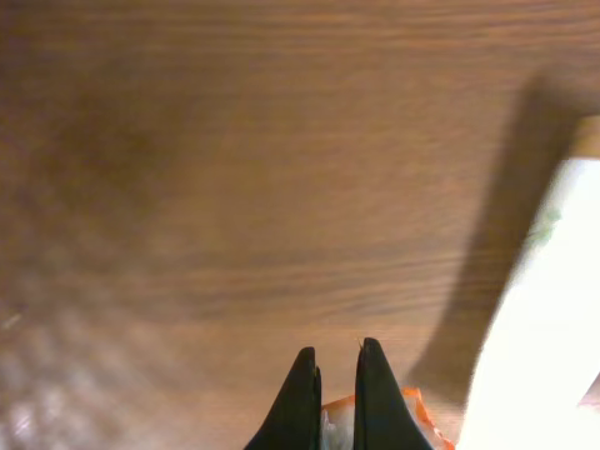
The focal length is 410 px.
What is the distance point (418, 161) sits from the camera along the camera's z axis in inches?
10.15

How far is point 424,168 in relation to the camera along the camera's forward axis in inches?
10.14

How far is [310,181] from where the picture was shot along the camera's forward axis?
26.4 centimetres

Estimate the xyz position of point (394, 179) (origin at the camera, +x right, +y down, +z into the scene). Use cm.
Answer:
(6.2, -3.0, 26.0)

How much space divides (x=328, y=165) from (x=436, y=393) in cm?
16.9

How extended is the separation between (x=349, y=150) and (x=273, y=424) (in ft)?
0.711

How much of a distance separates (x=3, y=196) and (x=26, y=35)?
106 millimetres

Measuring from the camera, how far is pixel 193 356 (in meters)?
0.278

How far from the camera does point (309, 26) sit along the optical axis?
258 mm

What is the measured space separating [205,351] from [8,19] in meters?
0.251

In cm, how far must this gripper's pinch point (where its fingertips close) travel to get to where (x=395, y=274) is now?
17.8

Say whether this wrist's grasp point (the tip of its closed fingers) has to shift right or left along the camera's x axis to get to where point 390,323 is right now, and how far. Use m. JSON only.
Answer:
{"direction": "right", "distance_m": 0.054}

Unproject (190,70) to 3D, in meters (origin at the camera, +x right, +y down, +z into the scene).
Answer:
(-0.070, -0.099, 0.266)

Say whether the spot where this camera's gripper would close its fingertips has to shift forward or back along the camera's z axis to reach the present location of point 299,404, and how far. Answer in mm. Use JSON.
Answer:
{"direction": "back", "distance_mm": 28}

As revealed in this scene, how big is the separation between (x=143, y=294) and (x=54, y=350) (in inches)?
2.88

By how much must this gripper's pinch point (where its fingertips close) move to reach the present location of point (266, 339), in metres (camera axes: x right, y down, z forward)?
(-0.028, 0.042, 0.178)

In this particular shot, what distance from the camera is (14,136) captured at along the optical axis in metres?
0.279

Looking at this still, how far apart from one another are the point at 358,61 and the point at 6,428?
0.342 meters

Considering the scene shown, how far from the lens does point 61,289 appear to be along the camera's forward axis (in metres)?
0.282

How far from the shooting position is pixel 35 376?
0.287m

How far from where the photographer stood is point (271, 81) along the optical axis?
0.263m

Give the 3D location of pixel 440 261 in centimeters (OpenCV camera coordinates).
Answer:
(9.3, 2.4, 26.0)
